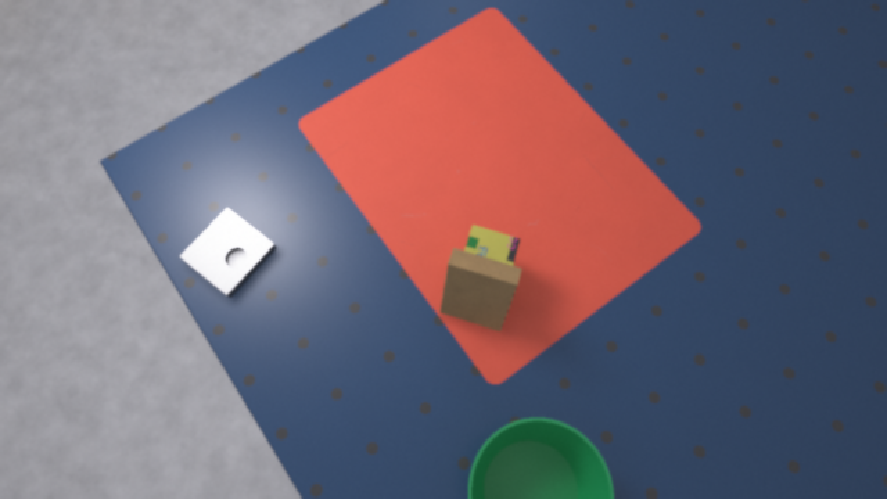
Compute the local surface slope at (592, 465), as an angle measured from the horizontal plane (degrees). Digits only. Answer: 77
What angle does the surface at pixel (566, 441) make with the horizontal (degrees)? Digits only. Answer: 75
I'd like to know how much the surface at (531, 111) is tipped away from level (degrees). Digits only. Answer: 0
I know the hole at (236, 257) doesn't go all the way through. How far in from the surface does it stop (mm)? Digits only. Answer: 9
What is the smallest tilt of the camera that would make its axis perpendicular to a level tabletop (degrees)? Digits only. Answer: 20
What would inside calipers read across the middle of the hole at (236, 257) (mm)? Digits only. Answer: 21
